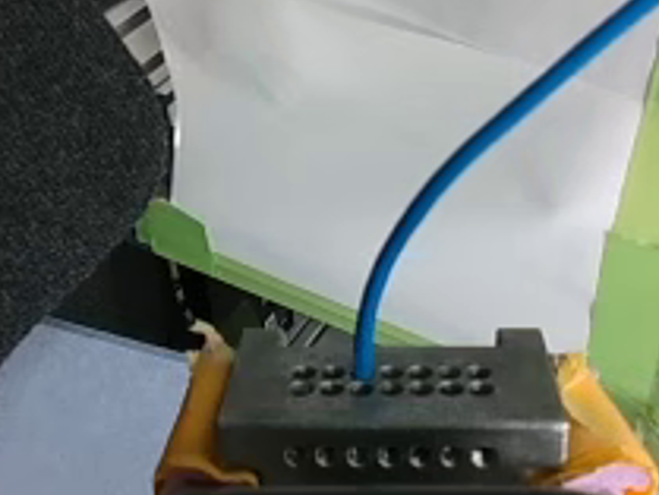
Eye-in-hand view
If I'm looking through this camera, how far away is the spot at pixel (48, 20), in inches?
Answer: About 19 inches
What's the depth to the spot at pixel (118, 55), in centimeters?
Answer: About 51 centimeters
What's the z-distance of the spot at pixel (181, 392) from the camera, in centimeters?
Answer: About 56 centimeters
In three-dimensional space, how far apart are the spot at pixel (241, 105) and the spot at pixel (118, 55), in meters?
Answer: About 0.08 meters
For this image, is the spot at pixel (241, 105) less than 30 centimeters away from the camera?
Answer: No
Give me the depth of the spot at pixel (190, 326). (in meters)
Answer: About 0.97 meters
